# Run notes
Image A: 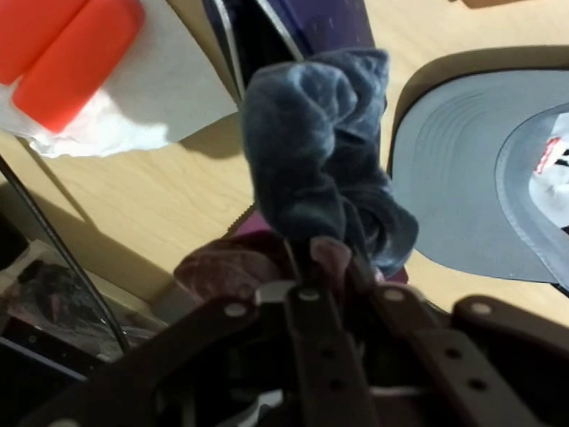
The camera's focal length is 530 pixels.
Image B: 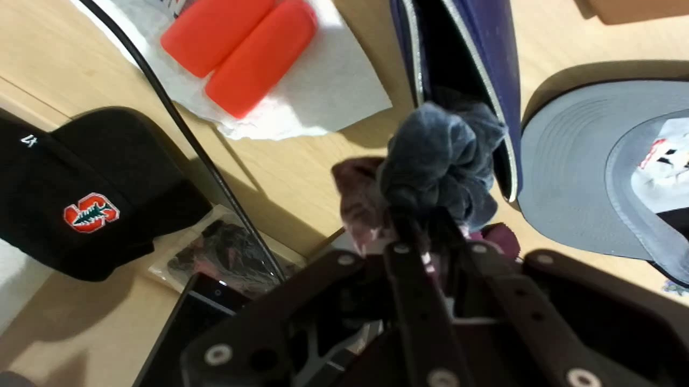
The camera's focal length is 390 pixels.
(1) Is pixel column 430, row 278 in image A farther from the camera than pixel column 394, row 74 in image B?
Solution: yes
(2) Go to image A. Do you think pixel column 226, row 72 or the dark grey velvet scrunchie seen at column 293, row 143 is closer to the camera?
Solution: the dark grey velvet scrunchie seen at column 293, row 143
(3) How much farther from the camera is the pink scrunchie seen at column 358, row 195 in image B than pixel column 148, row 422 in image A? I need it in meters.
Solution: 0.094 meters
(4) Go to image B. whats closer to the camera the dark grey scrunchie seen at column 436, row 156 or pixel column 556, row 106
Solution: the dark grey scrunchie seen at column 436, row 156
